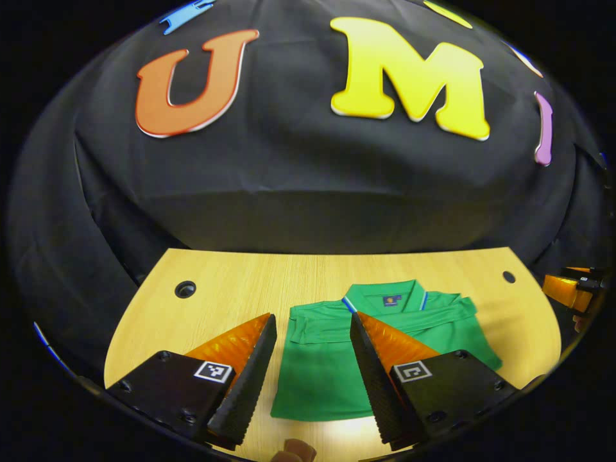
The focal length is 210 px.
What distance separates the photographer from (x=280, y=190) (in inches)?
15.18

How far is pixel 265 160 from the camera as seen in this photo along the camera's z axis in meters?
0.357

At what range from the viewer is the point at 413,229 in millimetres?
432

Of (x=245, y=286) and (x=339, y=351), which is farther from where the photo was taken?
(x=245, y=286)

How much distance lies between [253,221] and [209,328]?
267mm

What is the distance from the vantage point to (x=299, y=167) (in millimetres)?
362

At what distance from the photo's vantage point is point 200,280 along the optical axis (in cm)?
40.6

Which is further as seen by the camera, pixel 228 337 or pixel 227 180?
pixel 227 180

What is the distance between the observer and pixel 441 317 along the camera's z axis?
0.966 feet

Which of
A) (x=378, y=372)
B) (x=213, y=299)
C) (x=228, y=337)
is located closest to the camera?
(x=378, y=372)

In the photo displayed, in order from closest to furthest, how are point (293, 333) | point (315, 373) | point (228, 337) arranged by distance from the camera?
1. point (228, 337)
2. point (315, 373)
3. point (293, 333)

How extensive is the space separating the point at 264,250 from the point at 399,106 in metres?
0.464

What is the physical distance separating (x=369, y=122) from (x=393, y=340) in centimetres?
36.5

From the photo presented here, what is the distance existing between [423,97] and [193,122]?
0.443m

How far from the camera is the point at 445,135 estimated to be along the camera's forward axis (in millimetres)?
297

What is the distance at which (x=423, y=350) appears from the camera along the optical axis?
0.079 m

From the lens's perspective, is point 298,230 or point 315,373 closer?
point 315,373

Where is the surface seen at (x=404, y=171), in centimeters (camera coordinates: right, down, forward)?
(18.4, -13.1, 34.7)

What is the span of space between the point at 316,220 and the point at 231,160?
22.1 cm

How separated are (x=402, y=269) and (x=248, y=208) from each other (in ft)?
1.233

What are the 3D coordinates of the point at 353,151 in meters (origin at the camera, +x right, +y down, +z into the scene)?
(0.080, -0.163, 0.337)

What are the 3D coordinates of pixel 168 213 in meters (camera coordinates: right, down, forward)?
(-0.339, -0.048, 0.414)

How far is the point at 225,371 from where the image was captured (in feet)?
0.203
